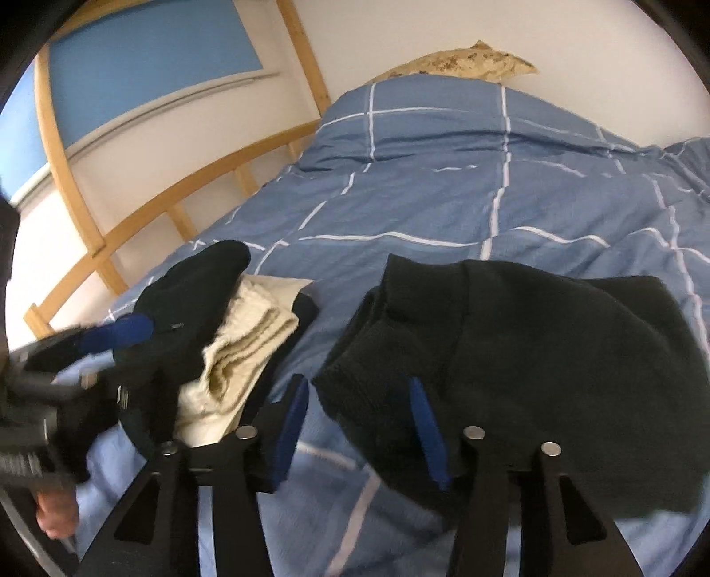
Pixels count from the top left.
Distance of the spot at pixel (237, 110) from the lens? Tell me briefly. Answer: The spot at pixel (237, 110) sits about 0.788 m away.
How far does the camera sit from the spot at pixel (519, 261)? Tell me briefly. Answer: The camera is 0.248 m from the spot at pixel (519, 261).
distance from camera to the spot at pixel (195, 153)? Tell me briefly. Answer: 0.717 m.
